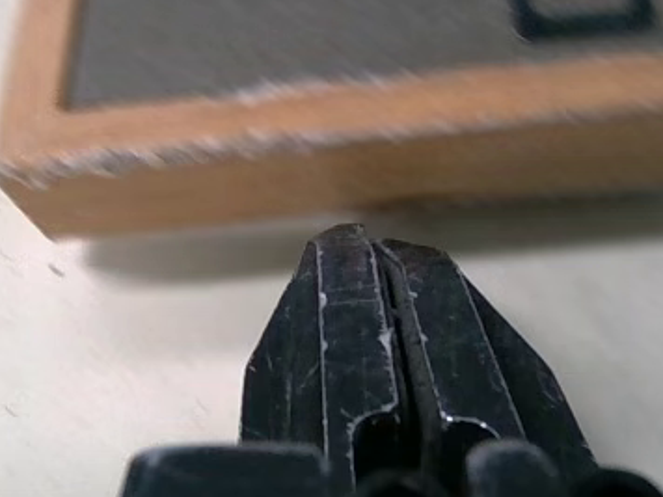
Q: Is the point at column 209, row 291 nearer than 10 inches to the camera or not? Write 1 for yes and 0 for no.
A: 1
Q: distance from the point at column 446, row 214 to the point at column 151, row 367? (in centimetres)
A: 5.1 centimetres
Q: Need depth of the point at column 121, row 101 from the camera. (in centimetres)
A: 11.4 centimetres
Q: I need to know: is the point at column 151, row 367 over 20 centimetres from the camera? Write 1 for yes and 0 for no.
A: 0
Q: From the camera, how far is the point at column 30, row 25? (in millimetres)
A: 124 millimetres
